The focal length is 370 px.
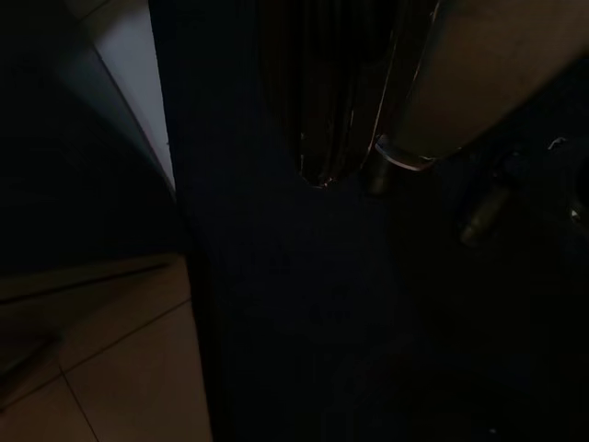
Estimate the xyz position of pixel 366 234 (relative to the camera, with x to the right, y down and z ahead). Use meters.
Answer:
(0.124, 0.013, 0.651)

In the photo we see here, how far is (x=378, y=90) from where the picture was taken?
0.073 metres

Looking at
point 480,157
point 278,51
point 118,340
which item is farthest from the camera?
point 118,340

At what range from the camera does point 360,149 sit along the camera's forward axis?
87mm

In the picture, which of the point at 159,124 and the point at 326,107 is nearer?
the point at 326,107

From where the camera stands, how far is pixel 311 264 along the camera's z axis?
26.36 inches

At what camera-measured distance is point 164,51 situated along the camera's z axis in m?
0.744

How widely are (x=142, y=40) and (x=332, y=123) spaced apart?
2.689ft

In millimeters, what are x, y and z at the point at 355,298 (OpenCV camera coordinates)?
(105, 127, 654)

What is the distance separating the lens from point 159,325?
2.445ft

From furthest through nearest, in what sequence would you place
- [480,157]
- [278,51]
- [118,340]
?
[118,340]
[480,157]
[278,51]

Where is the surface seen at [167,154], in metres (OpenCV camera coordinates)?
(-0.256, -0.144, 0.724)

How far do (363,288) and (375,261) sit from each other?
5.2 centimetres

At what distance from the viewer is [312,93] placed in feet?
0.239

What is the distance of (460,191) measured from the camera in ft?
2.032

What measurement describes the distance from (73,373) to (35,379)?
0.093 m

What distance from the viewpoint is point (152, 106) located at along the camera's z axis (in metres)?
0.725

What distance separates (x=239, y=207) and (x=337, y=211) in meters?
0.184

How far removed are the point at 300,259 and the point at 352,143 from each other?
1.949 feet

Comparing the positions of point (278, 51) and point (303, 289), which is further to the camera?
point (303, 289)

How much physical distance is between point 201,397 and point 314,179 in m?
0.743

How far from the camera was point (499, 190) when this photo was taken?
58.8 cm

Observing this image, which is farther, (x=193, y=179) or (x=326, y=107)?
(x=193, y=179)
